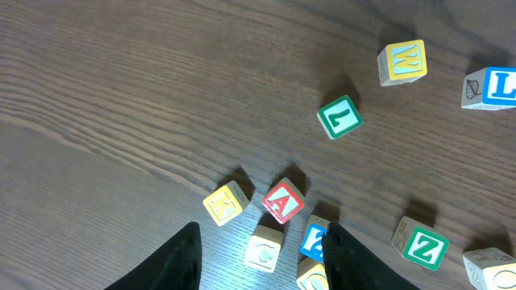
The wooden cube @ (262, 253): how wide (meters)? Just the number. 0.029
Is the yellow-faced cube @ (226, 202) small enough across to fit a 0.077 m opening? yes
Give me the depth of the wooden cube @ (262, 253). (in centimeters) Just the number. 24.5
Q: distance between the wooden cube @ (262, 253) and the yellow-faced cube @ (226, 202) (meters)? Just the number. 0.058
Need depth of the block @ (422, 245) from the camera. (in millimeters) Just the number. 220
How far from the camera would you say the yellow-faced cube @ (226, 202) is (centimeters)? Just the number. 24.9
